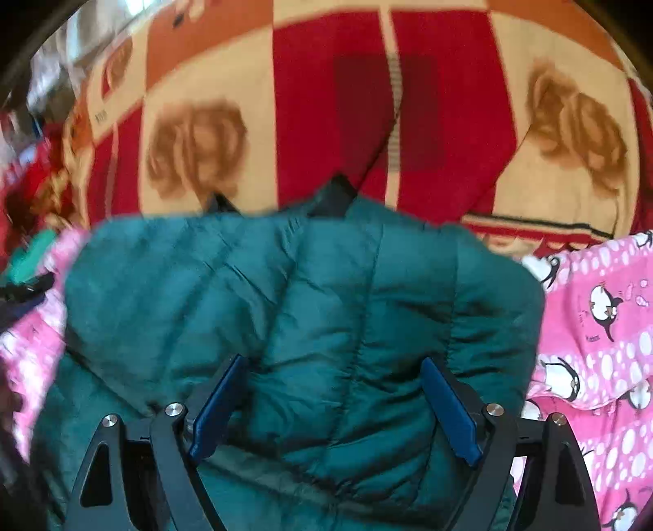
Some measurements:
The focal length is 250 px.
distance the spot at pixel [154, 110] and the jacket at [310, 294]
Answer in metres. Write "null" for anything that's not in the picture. 0.399 meters
